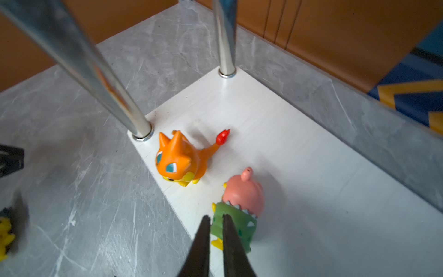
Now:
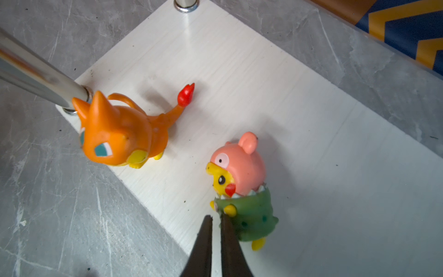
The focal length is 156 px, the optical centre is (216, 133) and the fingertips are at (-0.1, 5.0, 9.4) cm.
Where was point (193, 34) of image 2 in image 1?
[230, 93]
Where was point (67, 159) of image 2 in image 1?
[117, 174]
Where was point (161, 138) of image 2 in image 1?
[202, 167]
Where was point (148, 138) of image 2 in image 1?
[196, 165]
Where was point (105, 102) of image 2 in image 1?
[180, 137]
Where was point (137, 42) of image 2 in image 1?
[189, 95]
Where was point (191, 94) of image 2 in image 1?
[226, 136]
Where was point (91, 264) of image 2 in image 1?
[118, 273]
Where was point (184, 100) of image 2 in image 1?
[221, 140]
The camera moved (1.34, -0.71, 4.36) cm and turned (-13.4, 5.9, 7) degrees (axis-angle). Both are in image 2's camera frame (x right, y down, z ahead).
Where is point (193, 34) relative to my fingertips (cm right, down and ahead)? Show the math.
Same point in image 1: (230, 93)
Lens distortion: small, but non-square pixels can throw off triangulation
Estimated depth ≈ 17.6 cm
Right of the camera ≈ -2.5 cm
Down from the camera ≈ -10.5 cm
Offset = (right, down, depth) - fingertips = (-2.5, -10.5, 17.6) - (-0.1, 5.0, 9.4) = (-2.4, -15.5, 8.2) cm
Is that point where the fingertips would close? no
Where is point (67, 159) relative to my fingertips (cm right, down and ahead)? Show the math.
Same point in image 1: (117, 174)
Lens distortion: small
Without the rotation = (117, 174) rotated by (13.4, -5.9, -7) degrees = (102, 151)
Parallax in x = 102 - 67 = 35 px
Pixels from centre = 102 - 216 = -114 px
Depth = (focal length · move right - pixels from centre · move ahead) / parallax = (156 · 1.34 - (-114) · 4.36) / 35 = (209.04 - (-497.04)) / 35 = 706.08 / 35 = 20.2 cm
Right of the camera ≈ -19.3 cm
Down from the camera ≈ 3.2 cm
Offset = (right, down, depth) - fingertips = (-19.3, 3.2, 20.2) - (-0.1, 5.0, 9.4) = (-19.2, -1.8, 10.8) cm
Is that point where the fingertips would close? no
